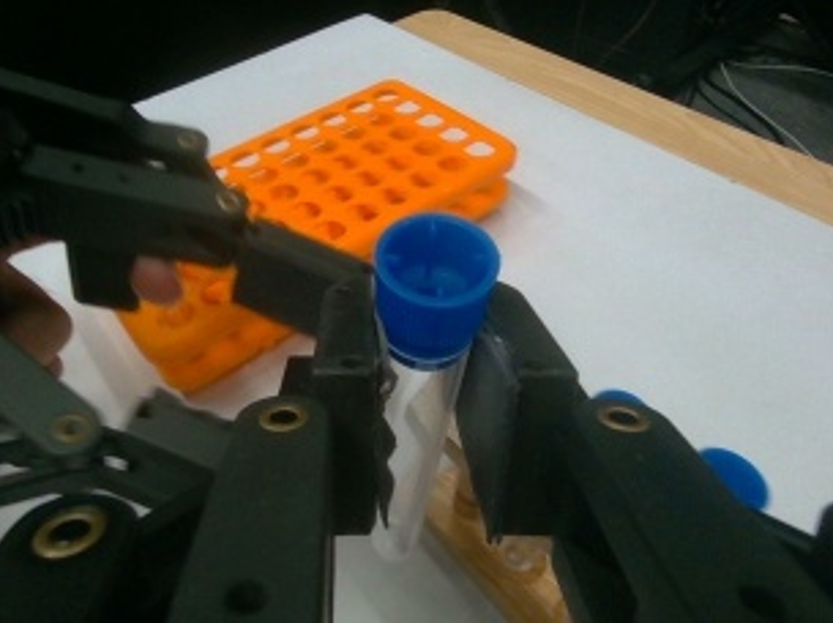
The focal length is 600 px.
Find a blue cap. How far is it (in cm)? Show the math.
Pixel: (438, 260)
Opposite edges: (378, 291), (490, 291)
Size in the image = 490 - 378 = 112 px
True size ≈ 1.2 cm
Distance = focal length · true size / size in the image = 600 · 1.2 / 112 = 6.4 cm
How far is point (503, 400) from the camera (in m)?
0.075
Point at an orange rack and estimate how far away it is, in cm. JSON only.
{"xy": [383, 157], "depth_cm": 35.8}
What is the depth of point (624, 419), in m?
0.070
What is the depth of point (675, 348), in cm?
30.6
